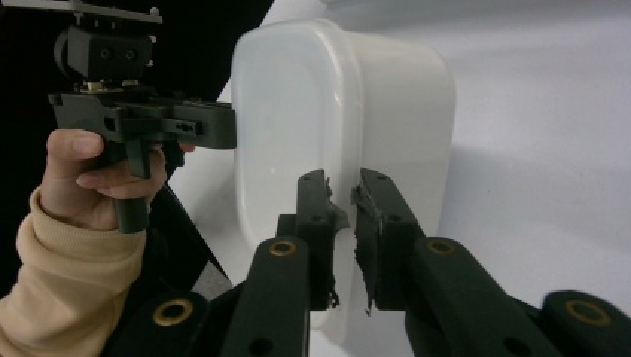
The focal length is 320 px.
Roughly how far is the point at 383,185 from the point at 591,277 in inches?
3.88

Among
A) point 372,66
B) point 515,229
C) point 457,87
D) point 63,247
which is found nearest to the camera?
point 372,66

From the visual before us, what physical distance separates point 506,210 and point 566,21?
0.11m

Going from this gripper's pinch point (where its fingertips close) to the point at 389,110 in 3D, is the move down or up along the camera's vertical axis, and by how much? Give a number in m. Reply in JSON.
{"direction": "up", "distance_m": 0.031}

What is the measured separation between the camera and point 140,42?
25.2 centimetres

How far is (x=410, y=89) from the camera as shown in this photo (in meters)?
0.13

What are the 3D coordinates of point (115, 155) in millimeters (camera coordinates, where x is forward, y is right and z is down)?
(250, -155, -18)

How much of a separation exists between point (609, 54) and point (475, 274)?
0.527 feet

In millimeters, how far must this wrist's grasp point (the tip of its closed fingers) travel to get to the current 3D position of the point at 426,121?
56

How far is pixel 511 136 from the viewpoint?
0.17 meters

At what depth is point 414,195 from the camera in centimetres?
15.9

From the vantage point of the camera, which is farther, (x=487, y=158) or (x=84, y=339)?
(x=84, y=339)

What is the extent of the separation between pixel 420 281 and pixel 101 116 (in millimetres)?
209

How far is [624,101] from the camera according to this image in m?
0.14

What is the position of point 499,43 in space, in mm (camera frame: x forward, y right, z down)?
(194, 111, -81)

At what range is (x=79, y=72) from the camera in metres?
0.23

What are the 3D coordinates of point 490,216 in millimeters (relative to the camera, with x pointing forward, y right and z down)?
(159, 86, 19)

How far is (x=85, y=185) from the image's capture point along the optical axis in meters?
0.25

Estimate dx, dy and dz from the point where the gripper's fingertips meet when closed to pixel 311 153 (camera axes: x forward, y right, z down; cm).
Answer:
(2.7, -1.0, -1.7)

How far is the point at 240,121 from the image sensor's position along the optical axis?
199mm

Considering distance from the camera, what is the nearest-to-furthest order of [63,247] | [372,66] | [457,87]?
[372,66] < [457,87] < [63,247]

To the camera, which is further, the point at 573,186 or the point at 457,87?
the point at 457,87

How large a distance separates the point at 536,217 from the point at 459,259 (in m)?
0.11

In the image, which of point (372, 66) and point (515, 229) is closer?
point (372, 66)

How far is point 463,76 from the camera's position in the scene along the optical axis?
20.3 centimetres

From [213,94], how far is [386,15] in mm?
843

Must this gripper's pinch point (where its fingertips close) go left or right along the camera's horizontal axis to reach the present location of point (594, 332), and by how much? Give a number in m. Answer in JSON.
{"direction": "right", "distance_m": 0.034}
